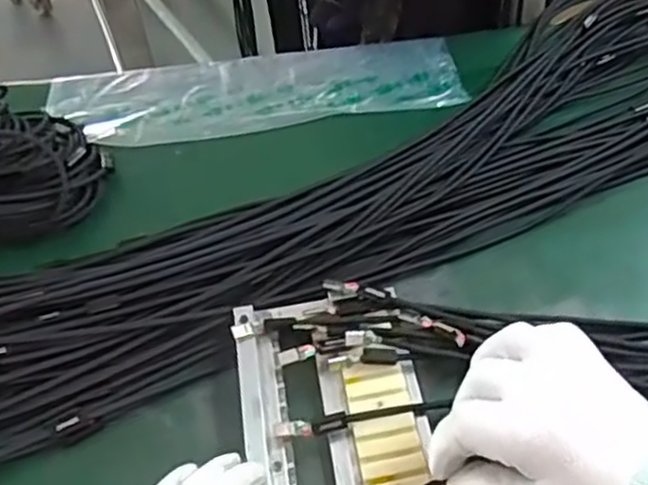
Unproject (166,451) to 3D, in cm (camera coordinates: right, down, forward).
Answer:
(-8.6, 11.6, 41.2)

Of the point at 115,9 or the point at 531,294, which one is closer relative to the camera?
the point at 531,294

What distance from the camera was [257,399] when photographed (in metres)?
0.403

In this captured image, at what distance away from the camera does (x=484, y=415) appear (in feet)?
1.040

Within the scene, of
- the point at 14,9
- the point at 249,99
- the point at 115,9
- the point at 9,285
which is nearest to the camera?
the point at 9,285

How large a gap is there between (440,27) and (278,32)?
0.471 m

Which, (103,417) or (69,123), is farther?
(69,123)

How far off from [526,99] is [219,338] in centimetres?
28.9

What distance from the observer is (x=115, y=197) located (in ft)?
1.817

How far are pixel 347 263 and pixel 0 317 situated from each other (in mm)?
211

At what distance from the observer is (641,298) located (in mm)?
443

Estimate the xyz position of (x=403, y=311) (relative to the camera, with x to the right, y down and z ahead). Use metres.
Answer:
(0.048, 0.042, 0.436)

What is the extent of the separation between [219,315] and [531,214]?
0.725 ft

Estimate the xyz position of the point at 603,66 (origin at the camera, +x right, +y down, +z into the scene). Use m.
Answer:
(0.232, -0.146, 0.574)

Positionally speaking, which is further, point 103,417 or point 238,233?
point 238,233

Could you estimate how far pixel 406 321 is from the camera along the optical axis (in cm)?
43.2

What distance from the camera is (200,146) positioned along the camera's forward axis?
1.838 ft

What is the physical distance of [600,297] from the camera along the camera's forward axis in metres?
0.449

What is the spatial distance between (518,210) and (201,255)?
0.710 feet

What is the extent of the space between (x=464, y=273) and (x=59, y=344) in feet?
0.825

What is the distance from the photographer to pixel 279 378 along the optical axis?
1.362 feet

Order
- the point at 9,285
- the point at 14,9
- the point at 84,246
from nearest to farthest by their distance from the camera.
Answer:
1. the point at 9,285
2. the point at 84,246
3. the point at 14,9

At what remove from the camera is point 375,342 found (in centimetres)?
41.5
